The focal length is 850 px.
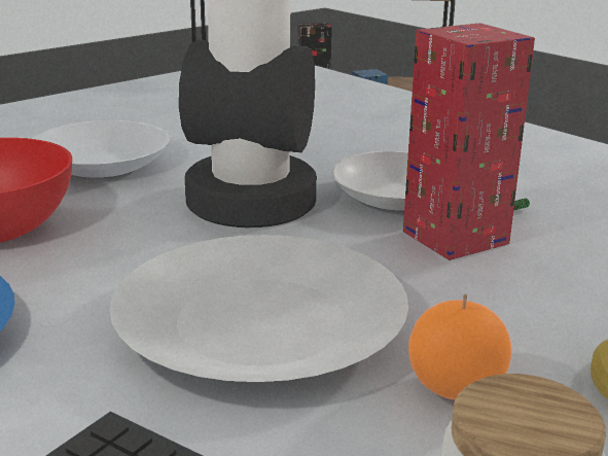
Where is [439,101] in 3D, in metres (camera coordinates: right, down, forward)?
(0.118, -0.110, 0.732)

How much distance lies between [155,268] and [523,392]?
1.243 ft

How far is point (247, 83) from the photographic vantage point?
786 millimetres

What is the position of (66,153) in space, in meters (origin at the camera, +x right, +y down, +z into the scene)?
(-0.229, -0.072, 0.825)

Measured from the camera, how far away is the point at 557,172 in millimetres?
979

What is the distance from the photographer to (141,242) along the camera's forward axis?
794 millimetres

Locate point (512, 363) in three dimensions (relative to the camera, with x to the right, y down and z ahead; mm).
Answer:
(152, 99, 615)

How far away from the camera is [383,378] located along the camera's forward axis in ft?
1.96

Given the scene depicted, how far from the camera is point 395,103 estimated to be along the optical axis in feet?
4.04

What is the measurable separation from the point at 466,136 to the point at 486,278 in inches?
4.90

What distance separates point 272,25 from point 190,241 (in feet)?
0.70

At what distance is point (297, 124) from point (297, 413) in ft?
1.08

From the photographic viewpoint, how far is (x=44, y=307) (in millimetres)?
682

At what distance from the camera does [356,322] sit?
65.1 centimetres

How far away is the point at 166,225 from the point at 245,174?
3.61 inches

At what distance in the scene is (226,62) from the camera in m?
0.79

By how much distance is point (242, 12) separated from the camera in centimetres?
76.9
